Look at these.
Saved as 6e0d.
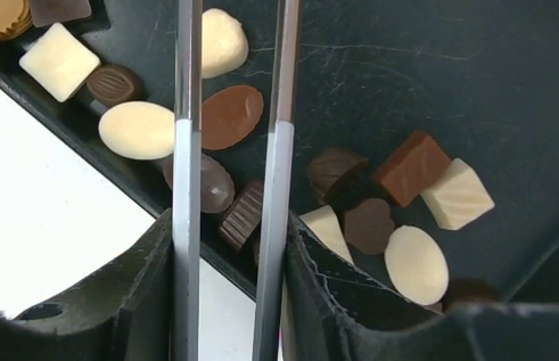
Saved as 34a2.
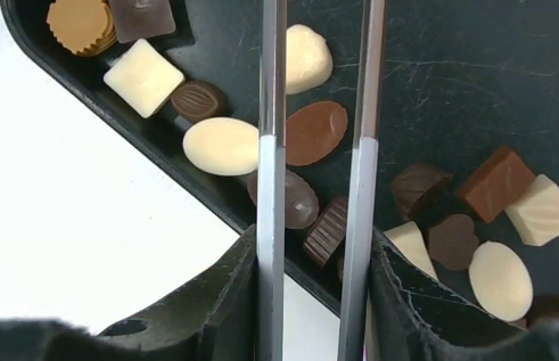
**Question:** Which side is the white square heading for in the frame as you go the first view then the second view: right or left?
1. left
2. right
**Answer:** 2. right

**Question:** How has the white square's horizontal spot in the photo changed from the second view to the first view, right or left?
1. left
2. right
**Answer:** 1. left

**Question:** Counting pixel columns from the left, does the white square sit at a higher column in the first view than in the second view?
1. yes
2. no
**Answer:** 2. no

